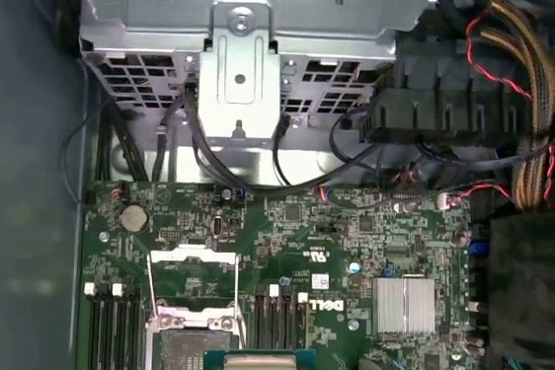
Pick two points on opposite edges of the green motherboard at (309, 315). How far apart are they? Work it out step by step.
Real size ~ 29.9 cm
Endpoints: (80, 311), (467, 318)
Size in pixels = sqrt((467 - 80)**2 + (318 - 311)**2) = 387 px
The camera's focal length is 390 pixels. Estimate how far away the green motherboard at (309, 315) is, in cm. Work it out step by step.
Distance = focal length * real size / size in pixels = 390 * 29.9 / 387 = 30.1 cm
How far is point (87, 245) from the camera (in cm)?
30.4
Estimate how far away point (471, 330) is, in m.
0.302
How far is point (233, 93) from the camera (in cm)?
23.1
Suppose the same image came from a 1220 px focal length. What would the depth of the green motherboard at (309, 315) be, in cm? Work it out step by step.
Distance = focal length * real size / size in pixels = 1220 * 29.9 / 387 = 94.3 cm
